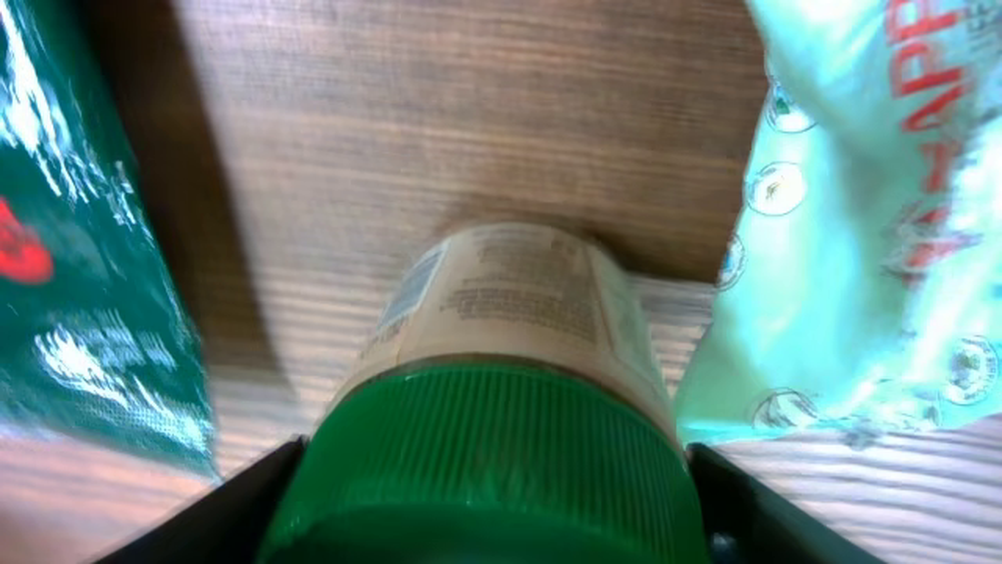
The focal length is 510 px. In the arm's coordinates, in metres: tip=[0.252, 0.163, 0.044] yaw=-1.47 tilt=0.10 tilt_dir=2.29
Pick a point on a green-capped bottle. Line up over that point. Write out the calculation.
Green-capped bottle: at (501, 306)
Spot straight below the gripper: (513, 311)
Error right in the image ≈ 0.000 m
Error up in the image ≈ 0.027 m
Image right, in the arm's axes = (cos(yaw), sin(yaw)) = (cos(-1.47), sin(-1.47)) = (0.101, -0.995)
Image up, in the arm's axes = (-sin(yaw), cos(yaw)) = (0.995, 0.101)
Move = error right × image right + error up × image up = 0.000 × (0.101, -0.995) + 0.027 × (0.995, 0.101) = (0.027, 0.003) m
Target = tip + move = (0.252, 0.163) + (0.027, 0.003) = (0.279, 0.166) m
Distance to move = √(0.027² + 0.003²) = 0.027 m
Already lined up (within 0.02 m)? 0.027 ≥ 0.02, so no
